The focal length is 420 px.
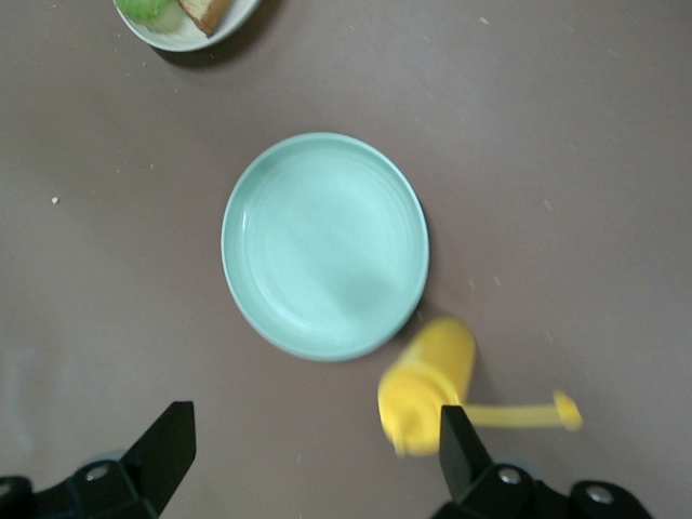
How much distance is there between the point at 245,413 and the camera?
1.451 feet

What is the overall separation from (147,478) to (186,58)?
0.43 m

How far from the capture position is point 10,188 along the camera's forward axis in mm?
530

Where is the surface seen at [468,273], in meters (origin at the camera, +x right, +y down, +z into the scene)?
(0.101, 0.010, 0.354)

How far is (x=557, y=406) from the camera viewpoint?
33.8 centimetres

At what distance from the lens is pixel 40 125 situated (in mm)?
503

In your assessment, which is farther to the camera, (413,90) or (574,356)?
(413,90)

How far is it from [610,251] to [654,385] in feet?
0.35

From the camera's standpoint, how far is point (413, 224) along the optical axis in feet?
1.15

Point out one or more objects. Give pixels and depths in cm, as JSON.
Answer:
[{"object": "yellow bottle", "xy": [429, 382], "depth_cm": 23.0}, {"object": "mint-green plate", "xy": [325, 244], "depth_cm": 39.0}]

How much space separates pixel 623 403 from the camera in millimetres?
322

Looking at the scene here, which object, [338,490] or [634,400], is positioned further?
[338,490]

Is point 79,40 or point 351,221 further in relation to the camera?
point 79,40

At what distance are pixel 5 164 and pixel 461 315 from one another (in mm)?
585

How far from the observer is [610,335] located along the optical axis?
12.68 inches

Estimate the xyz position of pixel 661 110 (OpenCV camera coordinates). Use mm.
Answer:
(226, -109, 299)

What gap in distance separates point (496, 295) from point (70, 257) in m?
0.49

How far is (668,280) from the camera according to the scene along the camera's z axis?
307mm
